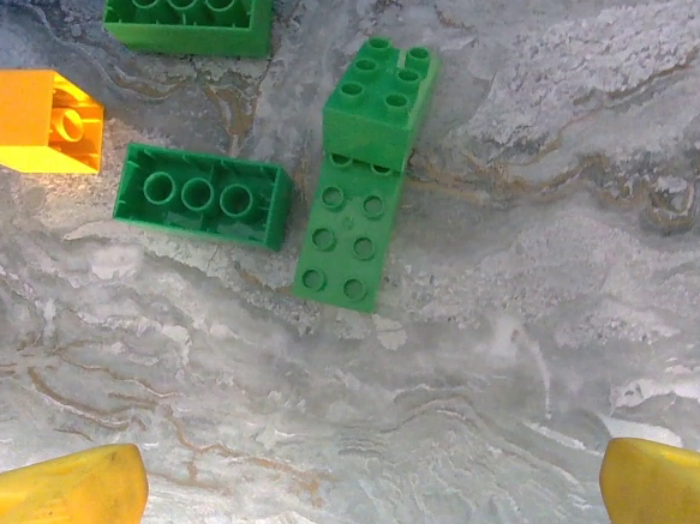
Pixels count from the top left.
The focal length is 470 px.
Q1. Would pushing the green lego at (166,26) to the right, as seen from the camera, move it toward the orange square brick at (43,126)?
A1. no

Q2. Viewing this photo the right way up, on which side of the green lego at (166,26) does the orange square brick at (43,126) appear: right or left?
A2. left

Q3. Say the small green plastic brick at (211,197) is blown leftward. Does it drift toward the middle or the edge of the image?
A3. the edge

